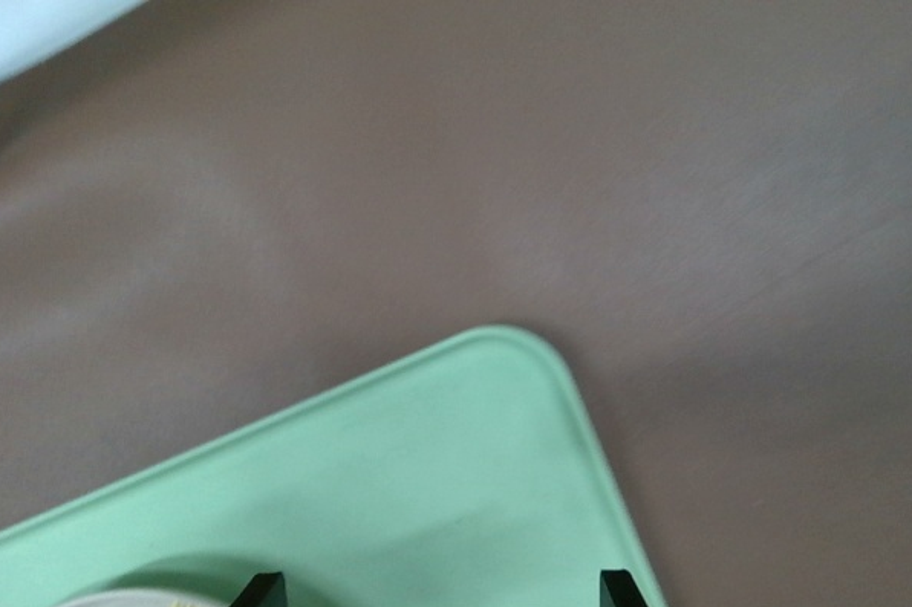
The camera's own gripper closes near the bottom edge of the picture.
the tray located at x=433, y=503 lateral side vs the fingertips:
left
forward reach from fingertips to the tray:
10.4 centimetres
